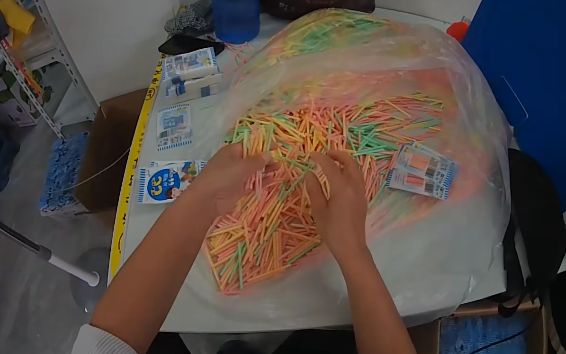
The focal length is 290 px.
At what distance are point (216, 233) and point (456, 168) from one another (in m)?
0.412

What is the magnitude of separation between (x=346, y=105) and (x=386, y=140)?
0.320ft

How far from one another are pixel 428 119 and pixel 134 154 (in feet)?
1.942

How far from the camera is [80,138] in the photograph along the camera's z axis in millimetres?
1086

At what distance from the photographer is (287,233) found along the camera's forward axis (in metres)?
0.395

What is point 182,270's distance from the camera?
10.92 inches

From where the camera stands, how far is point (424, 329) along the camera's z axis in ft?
1.414

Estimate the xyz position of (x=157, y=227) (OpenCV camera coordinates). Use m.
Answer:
(-0.124, 0.048, 0.265)

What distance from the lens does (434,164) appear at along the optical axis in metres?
0.439

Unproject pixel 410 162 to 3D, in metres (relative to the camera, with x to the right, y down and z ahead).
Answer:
(0.216, -0.030, 0.459)

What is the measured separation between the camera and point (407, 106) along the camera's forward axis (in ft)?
1.867

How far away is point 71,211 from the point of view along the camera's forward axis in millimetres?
969

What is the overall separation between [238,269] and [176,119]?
313 mm

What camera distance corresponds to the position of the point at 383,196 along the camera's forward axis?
0.442 metres

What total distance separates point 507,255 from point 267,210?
43.9 cm

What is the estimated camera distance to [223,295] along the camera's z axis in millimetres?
348

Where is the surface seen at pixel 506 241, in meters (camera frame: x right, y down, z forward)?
(0.412, 0.101, 0.407)
